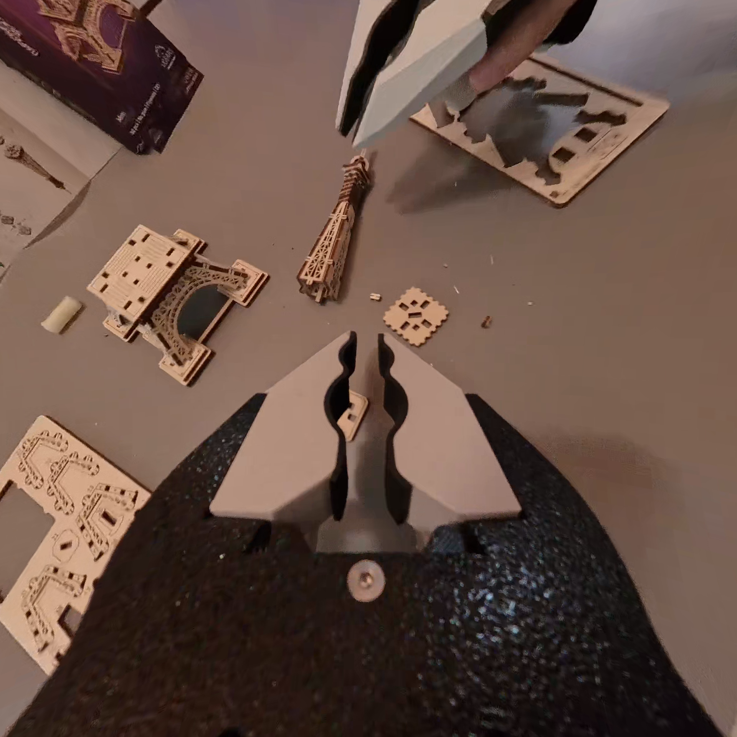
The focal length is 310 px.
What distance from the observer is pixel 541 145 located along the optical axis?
0.620ft

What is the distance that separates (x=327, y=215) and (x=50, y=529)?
0.802ft

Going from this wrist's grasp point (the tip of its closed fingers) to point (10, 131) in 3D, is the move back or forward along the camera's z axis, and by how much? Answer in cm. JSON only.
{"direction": "forward", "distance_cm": 6.8}

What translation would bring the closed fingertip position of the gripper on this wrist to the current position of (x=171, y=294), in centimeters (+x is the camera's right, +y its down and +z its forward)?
(-10.8, -2.6, 1.7)

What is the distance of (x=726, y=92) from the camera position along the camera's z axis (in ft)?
0.582

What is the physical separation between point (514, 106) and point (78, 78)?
11.95 inches

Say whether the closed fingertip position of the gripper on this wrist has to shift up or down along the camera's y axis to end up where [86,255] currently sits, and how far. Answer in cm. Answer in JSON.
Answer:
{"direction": "up", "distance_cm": 7.1}

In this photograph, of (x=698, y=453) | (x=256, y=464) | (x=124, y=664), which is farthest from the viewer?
(x=698, y=453)

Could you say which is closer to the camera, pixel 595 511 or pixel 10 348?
pixel 595 511

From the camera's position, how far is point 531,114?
0.197 metres

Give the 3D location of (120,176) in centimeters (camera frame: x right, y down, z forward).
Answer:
(-20.2, -15.7, 25.2)

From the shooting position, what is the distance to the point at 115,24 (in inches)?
9.02

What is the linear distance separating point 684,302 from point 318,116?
26.1 cm

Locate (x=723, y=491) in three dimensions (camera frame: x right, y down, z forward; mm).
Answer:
(145, 50, 126)

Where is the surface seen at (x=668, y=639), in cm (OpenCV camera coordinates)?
(11.3, 10.2, 11.6)

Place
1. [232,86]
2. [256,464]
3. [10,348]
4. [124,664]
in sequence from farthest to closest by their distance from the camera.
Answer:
[232,86] → [10,348] → [256,464] → [124,664]

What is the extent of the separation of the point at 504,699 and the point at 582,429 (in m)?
0.132

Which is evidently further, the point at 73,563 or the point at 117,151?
the point at 117,151

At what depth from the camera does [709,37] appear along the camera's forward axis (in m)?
0.190

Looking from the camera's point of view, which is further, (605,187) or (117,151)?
(117,151)

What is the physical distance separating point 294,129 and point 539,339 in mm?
231

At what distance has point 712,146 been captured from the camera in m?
0.170

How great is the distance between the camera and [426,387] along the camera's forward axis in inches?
3.93

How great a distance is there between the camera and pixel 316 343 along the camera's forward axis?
0.589ft

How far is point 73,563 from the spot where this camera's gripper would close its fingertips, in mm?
196

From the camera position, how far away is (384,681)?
40 millimetres

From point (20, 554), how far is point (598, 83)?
440 mm
